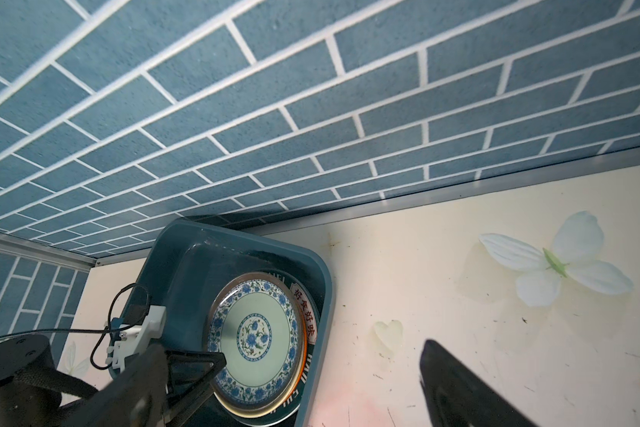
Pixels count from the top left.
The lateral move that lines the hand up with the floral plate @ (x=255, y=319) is 44 millimeters to the left.
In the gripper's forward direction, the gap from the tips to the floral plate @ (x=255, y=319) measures 192 millimeters.
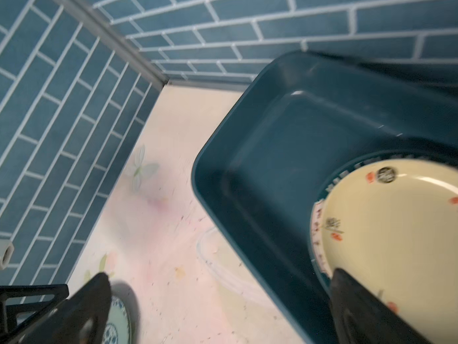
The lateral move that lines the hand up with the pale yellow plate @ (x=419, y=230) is 203 millimeters to the right.
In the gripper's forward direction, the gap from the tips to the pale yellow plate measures 105 millimeters.
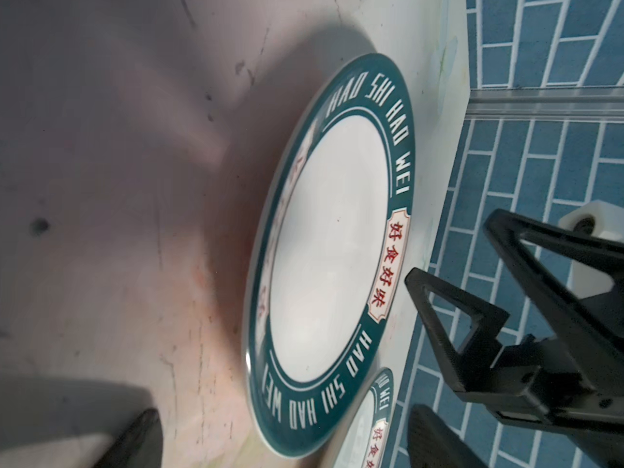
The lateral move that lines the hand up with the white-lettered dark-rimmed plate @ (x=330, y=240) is 21 millimeters to the right.
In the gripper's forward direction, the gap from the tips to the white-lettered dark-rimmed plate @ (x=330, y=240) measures 76 millimeters.
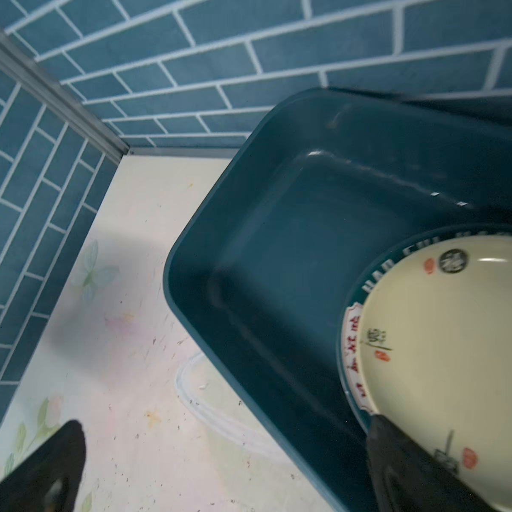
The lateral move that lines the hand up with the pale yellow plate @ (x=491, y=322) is 186 millimeters to the right.
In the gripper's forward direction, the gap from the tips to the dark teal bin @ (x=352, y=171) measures 251 millimeters.
